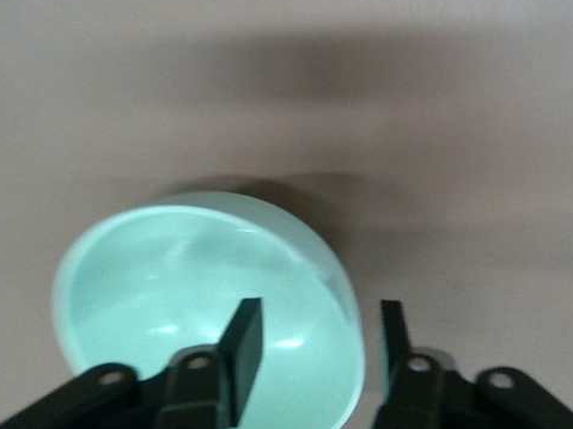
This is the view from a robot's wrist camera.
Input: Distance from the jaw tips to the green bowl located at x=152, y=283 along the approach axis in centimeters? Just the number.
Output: 5.8
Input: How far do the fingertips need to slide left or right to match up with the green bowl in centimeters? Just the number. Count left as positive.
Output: 8.5
